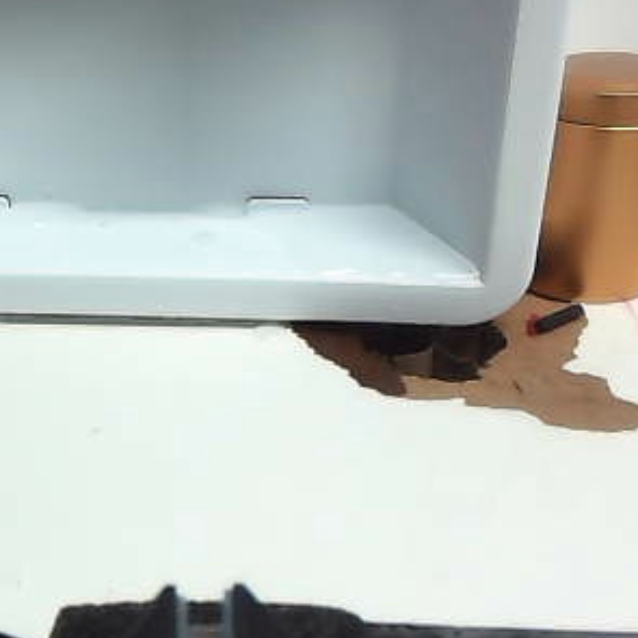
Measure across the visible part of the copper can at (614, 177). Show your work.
Physical size ≈ 7.4 cm
Endpoints: (594, 304), (634, 54)
Apparent size = sqrt((634 - 594)^2 + (304 - 54)^2) = 253 px
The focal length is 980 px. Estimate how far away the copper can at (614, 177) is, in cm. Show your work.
Distance from the camera = focal length * physical size / apparent size = 980 * 7.4 / 253 = 28.7 cm
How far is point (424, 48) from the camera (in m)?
0.271
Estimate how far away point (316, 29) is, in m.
0.283
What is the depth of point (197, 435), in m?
0.258
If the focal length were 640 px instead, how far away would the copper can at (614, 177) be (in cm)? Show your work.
Distance from the camera = focal length * physical size / apparent size = 640 * 7.4 / 253 = 18.7 cm
